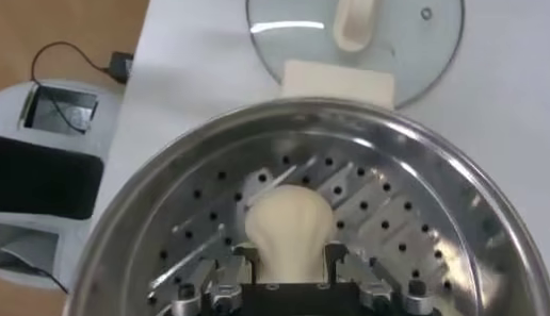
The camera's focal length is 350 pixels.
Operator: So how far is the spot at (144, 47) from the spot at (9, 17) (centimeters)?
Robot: 116.3
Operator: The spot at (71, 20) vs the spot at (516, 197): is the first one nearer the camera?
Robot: no
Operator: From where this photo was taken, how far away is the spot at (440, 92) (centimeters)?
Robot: 45.2
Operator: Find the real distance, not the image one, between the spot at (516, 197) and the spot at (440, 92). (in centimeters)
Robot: 16.2
